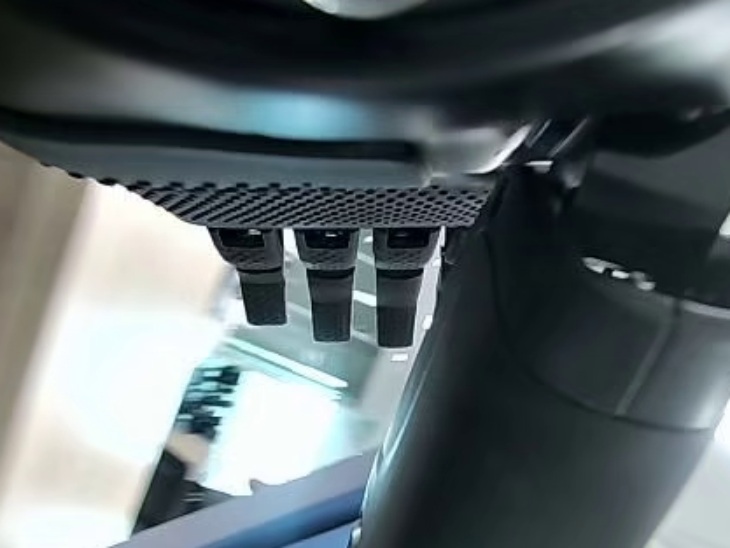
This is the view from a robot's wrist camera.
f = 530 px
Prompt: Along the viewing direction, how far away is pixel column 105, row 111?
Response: 0.054 m

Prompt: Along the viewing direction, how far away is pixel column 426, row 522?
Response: 0.075 m

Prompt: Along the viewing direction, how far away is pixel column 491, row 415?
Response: 0.065 m

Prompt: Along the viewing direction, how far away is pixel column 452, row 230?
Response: 0.115 m

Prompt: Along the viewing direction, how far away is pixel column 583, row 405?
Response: 0.059 m

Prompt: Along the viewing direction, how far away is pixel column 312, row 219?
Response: 0.099 m

